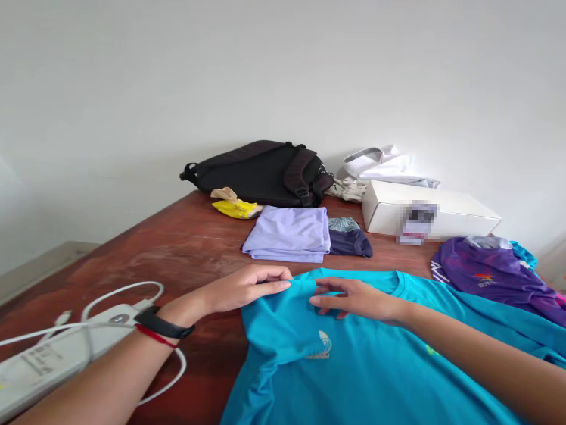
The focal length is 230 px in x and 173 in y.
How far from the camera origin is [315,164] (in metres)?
0.83

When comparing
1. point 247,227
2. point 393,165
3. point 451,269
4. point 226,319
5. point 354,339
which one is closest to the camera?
point 354,339

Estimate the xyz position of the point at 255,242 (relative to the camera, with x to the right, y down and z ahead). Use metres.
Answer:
(-0.056, 0.086, 0.527)

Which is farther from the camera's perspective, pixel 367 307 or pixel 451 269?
pixel 451 269

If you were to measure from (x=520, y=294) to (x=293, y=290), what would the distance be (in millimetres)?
435

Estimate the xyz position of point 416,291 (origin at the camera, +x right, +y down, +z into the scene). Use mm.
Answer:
(260, 205, 398)

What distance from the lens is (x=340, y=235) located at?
22.34 inches

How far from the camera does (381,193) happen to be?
617 millimetres

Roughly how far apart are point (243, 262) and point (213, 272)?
5.9 centimetres

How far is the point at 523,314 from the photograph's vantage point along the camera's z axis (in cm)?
28.9

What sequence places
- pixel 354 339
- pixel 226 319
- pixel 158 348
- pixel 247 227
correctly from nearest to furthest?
pixel 158 348 → pixel 354 339 → pixel 226 319 → pixel 247 227

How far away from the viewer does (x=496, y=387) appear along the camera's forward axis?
189 mm

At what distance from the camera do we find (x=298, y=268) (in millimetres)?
482

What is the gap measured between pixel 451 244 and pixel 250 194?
1.899 ft

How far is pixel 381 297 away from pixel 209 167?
678 mm

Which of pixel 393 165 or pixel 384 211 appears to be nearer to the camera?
pixel 384 211

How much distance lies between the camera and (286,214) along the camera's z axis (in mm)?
641

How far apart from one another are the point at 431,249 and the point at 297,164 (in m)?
0.55

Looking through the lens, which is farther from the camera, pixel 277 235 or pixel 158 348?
pixel 277 235

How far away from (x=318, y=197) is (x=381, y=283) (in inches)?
14.26

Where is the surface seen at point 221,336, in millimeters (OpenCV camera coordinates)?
(-86, 235, 344)

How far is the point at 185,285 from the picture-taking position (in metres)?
0.45

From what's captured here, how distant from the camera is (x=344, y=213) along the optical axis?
75.8 centimetres
